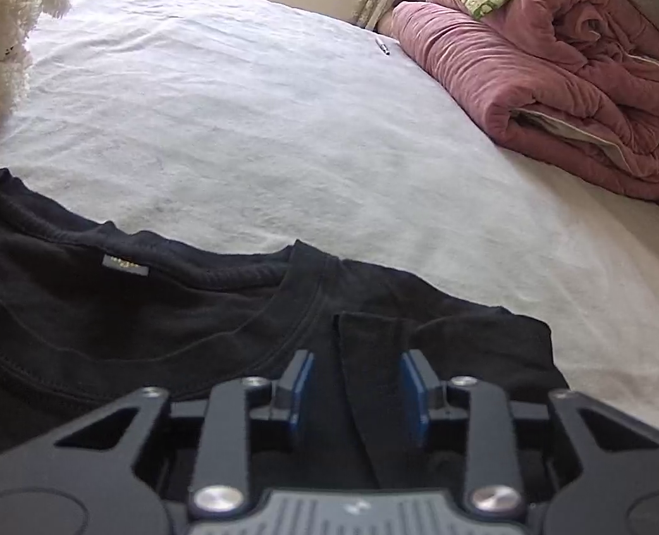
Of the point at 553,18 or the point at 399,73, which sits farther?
the point at 399,73

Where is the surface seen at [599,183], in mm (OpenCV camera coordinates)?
(432, -133, 663)

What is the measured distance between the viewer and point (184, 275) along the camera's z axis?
0.630ft

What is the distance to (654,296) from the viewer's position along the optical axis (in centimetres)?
37.1

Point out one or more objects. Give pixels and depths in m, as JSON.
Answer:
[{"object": "folded sleeve", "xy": [382, 374], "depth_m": 0.189}, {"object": "black shirt", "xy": [47, 342], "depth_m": 0.142}]

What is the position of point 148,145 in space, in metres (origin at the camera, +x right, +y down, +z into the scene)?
(-0.115, -0.076, 0.277)

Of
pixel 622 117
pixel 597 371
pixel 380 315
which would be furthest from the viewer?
pixel 622 117

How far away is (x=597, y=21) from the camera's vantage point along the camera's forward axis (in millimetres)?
559

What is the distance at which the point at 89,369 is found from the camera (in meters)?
0.14

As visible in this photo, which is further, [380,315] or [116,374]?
[380,315]

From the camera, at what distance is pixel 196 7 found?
0.68 m

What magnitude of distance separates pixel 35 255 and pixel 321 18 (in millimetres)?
1041

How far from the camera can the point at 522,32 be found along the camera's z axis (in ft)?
1.93

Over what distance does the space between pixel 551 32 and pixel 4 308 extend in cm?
70.5

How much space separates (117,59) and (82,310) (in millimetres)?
331

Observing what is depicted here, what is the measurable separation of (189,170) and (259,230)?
0.07 meters

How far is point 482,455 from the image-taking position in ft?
0.24

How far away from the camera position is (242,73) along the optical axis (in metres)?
0.47
